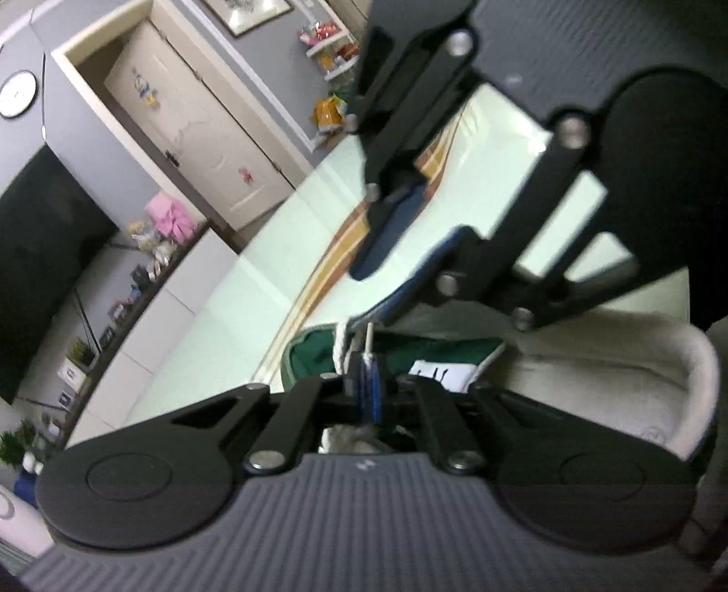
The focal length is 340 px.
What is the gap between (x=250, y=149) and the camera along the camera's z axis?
7.931 feet

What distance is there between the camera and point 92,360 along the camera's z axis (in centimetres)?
147.4

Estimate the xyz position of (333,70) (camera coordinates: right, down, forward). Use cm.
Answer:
(-27.8, -174.6, 235.8)

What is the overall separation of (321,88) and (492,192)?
261.3 centimetres

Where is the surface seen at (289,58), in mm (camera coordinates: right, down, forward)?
(-613, -1771, 2175)

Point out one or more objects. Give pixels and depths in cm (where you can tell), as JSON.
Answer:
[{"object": "white lace", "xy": [339, 349]}, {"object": "pale floor", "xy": [219, 328], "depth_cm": 48.3}]

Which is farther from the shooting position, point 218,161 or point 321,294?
point 218,161

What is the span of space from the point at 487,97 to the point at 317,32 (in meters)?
2.478

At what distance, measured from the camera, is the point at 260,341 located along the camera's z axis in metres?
0.383

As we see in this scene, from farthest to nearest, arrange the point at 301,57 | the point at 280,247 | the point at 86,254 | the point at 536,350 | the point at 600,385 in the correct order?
the point at 301,57 > the point at 86,254 > the point at 280,247 > the point at 536,350 > the point at 600,385

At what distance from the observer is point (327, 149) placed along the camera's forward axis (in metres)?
2.512

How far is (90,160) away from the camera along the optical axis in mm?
1333

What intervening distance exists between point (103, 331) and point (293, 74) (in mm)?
2255

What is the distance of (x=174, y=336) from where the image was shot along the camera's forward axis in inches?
58.78

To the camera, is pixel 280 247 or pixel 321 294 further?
pixel 280 247

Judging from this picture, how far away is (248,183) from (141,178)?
113.7cm

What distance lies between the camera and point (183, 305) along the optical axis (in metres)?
1.513

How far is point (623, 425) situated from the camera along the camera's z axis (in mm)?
123
